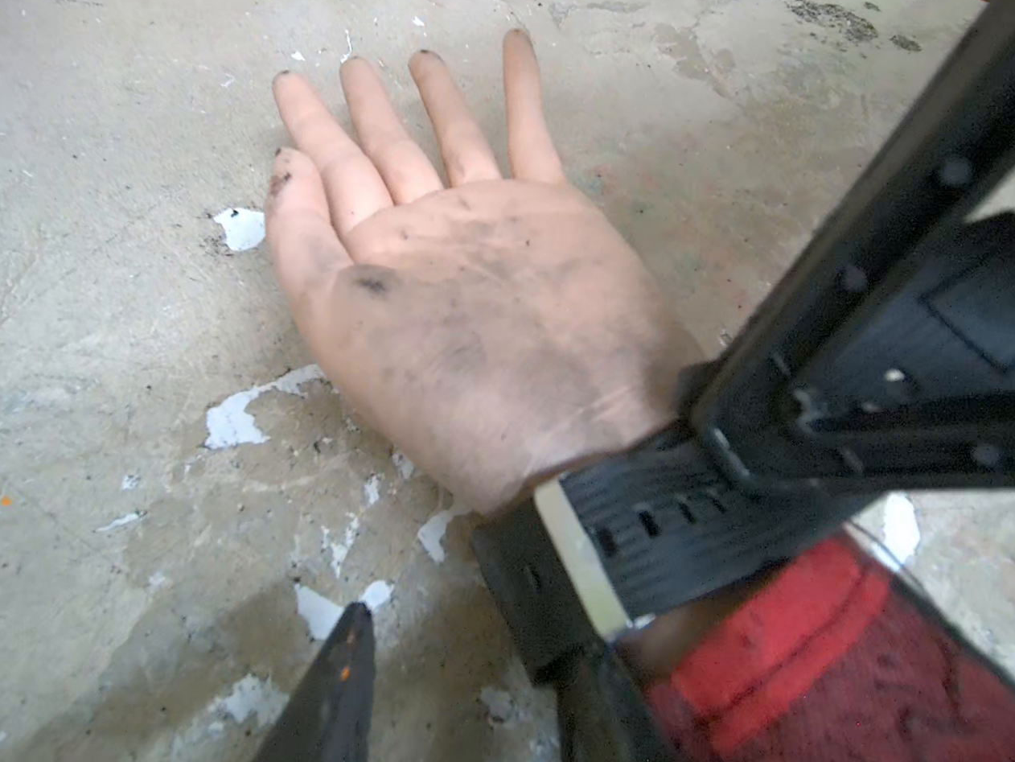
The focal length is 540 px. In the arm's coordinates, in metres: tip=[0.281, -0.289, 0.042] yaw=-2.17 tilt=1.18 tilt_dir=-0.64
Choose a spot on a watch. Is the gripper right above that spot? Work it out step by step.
Watch: at (646, 524)
Spot straight below the gripper: (455, 673)
Offset right in the picture ≈ 0.026 m
Offset up in the picture ≈ 0.010 m
Picture right, in the arm's axes = (cos(yaw), sin(yaw)) = (cos(-2.17), sin(-2.17)) = (-0.564, -0.826)
Picture up, in the arm's axes = (-sin(yaw), cos(yaw)) = (0.826, -0.564)
Move = offset right × picture right + offset up × picture up = 0.026 × (-0.564, -0.826) + 0.010 × (0.826, -0.564) = (-0.006, -0.027) m
Target = tip + move = (0.281, -0.289) + (-0.006, -0.027) = (0.275, -0.316) m
Distance to move = √((-0.006)² + (-0.027)²) = 0.028 m
Lined up (within 0.02 m)? 0.028 ≥ 0.02, so no
